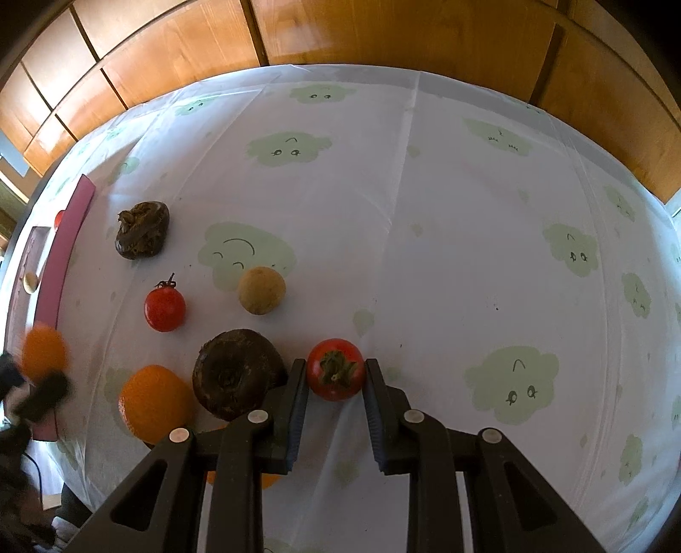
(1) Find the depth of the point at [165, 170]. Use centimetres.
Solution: 19
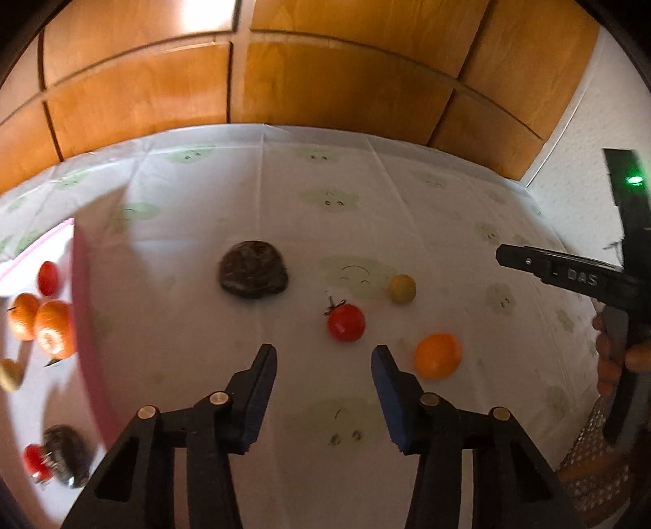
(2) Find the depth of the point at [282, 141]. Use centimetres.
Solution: 32
